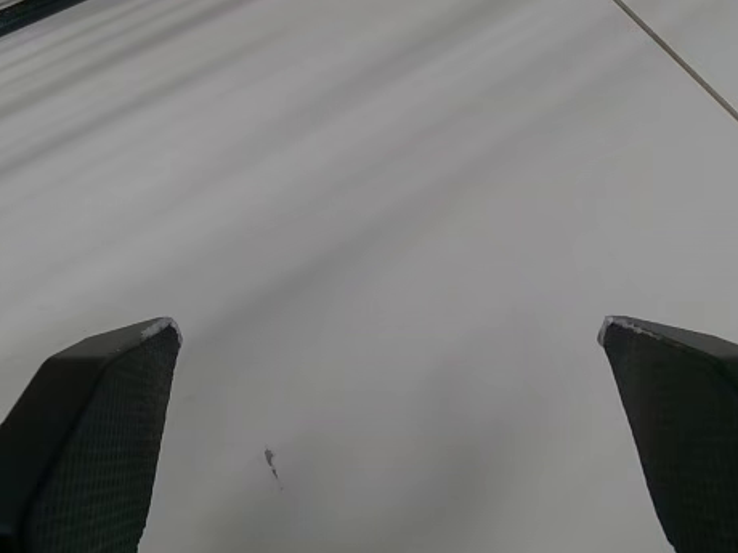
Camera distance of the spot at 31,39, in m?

0.212

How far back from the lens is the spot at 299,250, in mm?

190

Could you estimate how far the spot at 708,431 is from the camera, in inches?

2.9

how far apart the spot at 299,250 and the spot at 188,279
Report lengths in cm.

3.4

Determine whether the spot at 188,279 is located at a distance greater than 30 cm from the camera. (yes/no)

no

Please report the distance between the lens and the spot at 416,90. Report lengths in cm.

22.5

